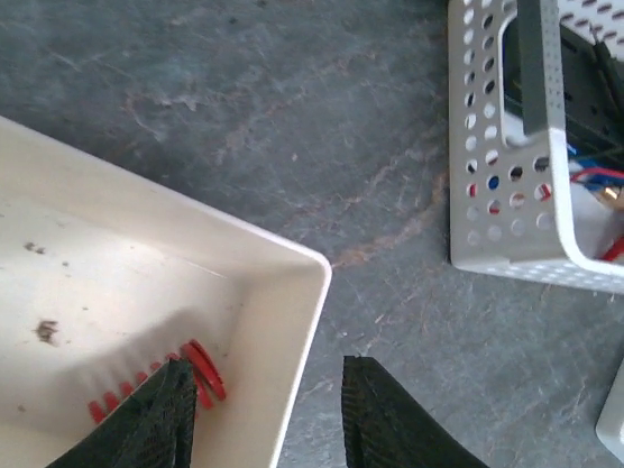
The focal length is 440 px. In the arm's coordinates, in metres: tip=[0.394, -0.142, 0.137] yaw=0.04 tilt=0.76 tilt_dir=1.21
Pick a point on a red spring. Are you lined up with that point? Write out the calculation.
Red spring: at (205, 376)
Where the gripper would land, going straight down: (198, 378)
Offset right in the image ≈ 0.003 m
Offset up in the image ≈ 0.001 m
Image right, in the arm's axes = (cos(yaw), sin(yaw)) = (cos(0.04), sin(0.04)) = (0.999, 0.040)
Image up, in the arm's axes = (-sin(yaw), cos(yaw)) = (-0.040, 0.999)
Move = offset right · image right + offset up · image up = 0.003 · (0.999, 0.040) + 0.001 · (-0.040, 0.999) = (0.003, 0.001) m
Goal = tip + move = (0.394, -0.142) + (0.003, 0.001) = (0.397, -0.141) m
Length of the move = √(0.003² + 0.001²) = 0.003 m
Lined up (within 0.02 m)? 0.003 < 0.02, so yes
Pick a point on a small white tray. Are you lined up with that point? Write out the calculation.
Small white tray: at (141, 271)
Where the gripper would land, going straight down: (198, 378)
Offset right in the image ≈ -0.025 m
Offset up in the image ≈ 0.049 m
Image right, in the arm's axes = (cos(yaw), sin(yaw)) = (cos(0.04), sin(0.04)) = (0.999, 0.040)
Image up, in the arm's axes = (-sin(yaw), cos(yaw)) = (-0.040, 0.999)
Move = offset right · image right + offset up · image up = -0.025 · (0.999, 0.040) + 0.049 · (-0.040, 0.999) = (-0.027, 0.048) m
Goal = tip + move = (0.394, -0.142) + (-0.027, 0.048) = (0.367, -0.094) m
Length of the move = √((-0.027)² + 0.048²) = 0.055 m
Lined up (within 0.02 m)? 0.055 ≥ 0.02, so no
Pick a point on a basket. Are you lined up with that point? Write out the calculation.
Basket: at (520, 222)
Where the gripper would land, going straight down: (198, 378)
Offset right in the image ≈ 0.159 m
Offset up in the image ≈ 0.075 m
Image right, in the arm's axes = (cos(yaw), sin(yaw)) = (cos(0.04), sin(0.04)) = (0.999, 0.040)
Image up, in the arm's axes = (-sin(yaw), cos(yaw)) = (-0.040, 0.999)
Move = offset right · image right + offset up · image up = 0.159 · (0.999, 0.040) + 0.075 · (-0.040, 0.999) = (0.156, 0.081) m
Goal = tip + move = (0.394, -0.142) + (0.156, 0.081) = (0.550, -0.061) m
Length of the move = √(0.156² + 0.081²) = 0.176 m
Lined up (within 0.02 m)? 0.176 ≥ 0.02, so no
